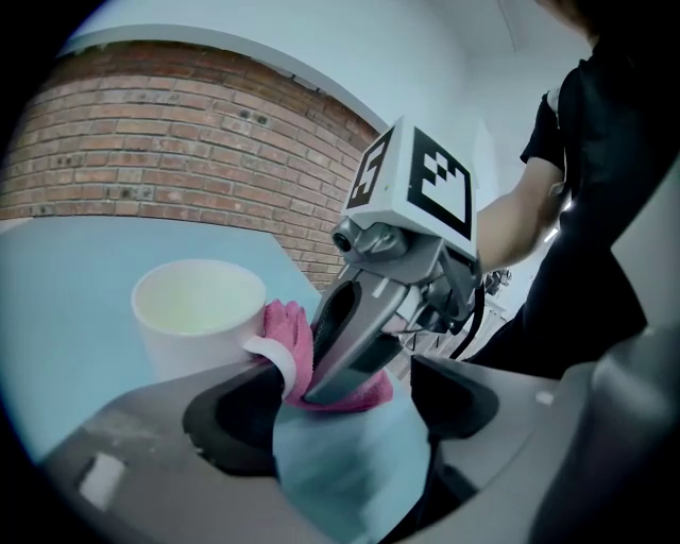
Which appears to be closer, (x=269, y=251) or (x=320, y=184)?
(x=269, y=251)

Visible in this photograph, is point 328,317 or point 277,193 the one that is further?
point 277,193

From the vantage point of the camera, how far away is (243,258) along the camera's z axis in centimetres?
34.7

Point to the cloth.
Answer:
(291,345)

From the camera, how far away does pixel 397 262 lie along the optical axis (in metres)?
0.105

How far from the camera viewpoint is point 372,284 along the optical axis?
116 mm

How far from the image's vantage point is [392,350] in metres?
0.104

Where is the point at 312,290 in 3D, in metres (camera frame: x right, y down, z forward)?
(-0.062, 0.030, 0.325)

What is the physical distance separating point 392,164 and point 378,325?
10.1 centimetres

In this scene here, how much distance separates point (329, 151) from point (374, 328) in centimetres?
80.1

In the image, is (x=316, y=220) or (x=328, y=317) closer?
(x=328, y=317)

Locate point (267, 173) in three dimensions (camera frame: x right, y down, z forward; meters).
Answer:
(-0.298, -0.403, 0.533)

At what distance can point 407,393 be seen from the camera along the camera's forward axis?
16.2 cm

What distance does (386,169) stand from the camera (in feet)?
0.293

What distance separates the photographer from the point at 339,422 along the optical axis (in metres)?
0.115

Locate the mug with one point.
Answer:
(202, 313)

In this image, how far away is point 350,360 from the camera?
0.100 m

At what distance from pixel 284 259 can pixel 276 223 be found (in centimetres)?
31.8

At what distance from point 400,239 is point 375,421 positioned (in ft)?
0.545
